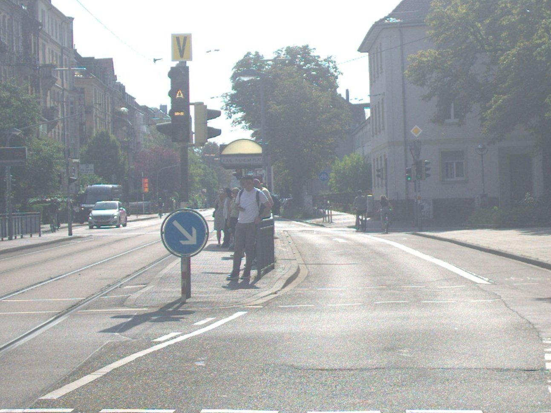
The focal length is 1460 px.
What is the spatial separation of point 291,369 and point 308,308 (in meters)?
7.02

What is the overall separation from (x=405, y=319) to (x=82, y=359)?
512cm

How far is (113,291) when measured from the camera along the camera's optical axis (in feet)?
77.3

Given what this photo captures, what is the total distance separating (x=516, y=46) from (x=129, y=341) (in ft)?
181

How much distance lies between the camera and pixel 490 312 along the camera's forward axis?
18.4 metres

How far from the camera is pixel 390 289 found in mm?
23166

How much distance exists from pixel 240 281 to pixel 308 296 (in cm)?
282

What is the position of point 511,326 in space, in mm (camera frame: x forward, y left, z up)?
(16426, -2661, -1345)

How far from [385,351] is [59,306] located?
7859 mm

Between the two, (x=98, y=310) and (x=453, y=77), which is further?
(x=453, y=77)

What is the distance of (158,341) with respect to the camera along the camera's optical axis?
15193 mm

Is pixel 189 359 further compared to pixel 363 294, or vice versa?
pixel 363 294

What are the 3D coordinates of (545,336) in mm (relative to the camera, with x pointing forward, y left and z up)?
(15118, -2809, -1349)

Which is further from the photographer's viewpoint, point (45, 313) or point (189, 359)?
point (45, 313)

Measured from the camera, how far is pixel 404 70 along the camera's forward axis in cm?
7595

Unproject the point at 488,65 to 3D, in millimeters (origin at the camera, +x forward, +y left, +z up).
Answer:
(74240, -10873, 7149)

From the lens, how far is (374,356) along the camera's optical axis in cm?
1333

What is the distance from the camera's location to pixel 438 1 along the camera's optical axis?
7627 centimetres

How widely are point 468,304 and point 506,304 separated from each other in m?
0.54

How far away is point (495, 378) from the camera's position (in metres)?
11.7

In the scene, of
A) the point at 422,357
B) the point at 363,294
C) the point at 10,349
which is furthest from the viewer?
the point at 363,294

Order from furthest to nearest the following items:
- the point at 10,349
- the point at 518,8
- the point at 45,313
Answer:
the point at 518,8 → the point at 45,313 → the point at 10,349

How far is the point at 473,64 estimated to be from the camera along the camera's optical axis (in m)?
74.5
